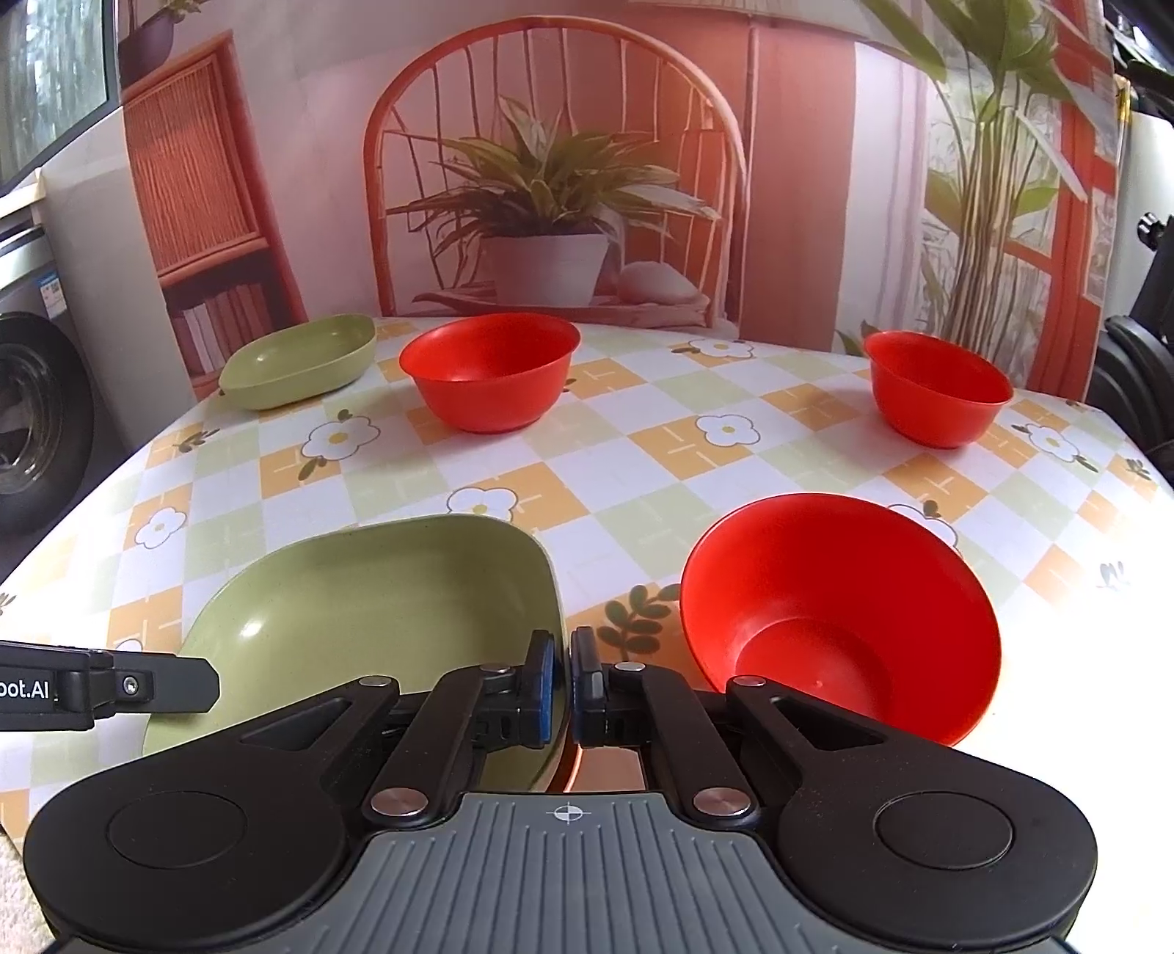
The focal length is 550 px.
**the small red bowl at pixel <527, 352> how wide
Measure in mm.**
~91 millimeters

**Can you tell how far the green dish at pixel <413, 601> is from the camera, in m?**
~0.196 meters

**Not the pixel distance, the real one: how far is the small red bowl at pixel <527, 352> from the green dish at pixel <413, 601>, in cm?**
~23.3 centimeters

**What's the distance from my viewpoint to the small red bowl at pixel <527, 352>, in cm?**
~37.5 centimeters

